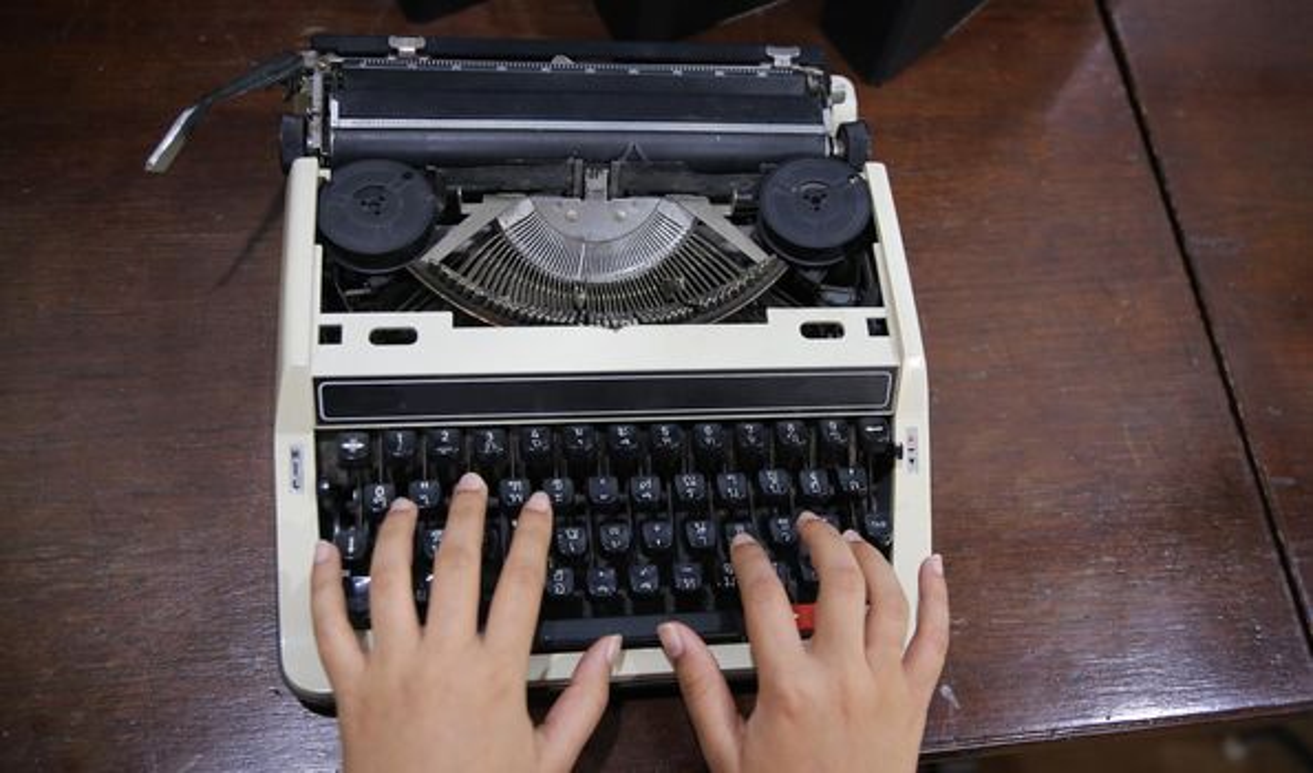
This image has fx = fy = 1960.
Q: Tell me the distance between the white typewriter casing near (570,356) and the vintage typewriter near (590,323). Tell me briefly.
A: Straight line: 23 millimetres.
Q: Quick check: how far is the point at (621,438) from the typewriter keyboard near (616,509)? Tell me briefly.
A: Looks like 31 millimetres.
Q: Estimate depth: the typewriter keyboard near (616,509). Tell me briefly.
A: Maybe 862 millimetres.
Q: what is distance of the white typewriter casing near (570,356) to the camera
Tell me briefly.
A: 859 millimetres from the camera.
